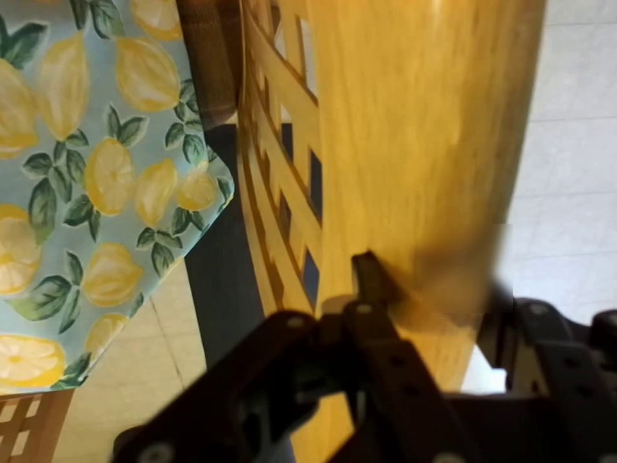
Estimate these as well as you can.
Q1. Say the depth of the top rail located at (x=412, y=141). In cm, please. Digits only.
A1. 12.7

Q2. how far away is the top rail located at (x=412, y=141) from the point at (x=387, y=349)
In cm, please. Digits only.
A2. 5.8

Q3. Check: the point at (x=214, y=312) nearer than 380 centimeters to camera?
A3. yes

Q4. What's the depth of the point at (x=103, y=97) in this frame (cm)? Digits only.
A4. 46.1

Q5. How far into the scene is the point at (x=304, y=372), counting from the camera (cm)? Digits only.
A5. 11.6

Q6. Could you check if the point at (x=387, y=349) is closer to the camera than 13 centimeters?
A6. yes

Q7. Could you check which is nearer to the camera, the point at (x=30, y=284) or the point at (x=560, y=192)?
A7. point at (x=30, y=284)

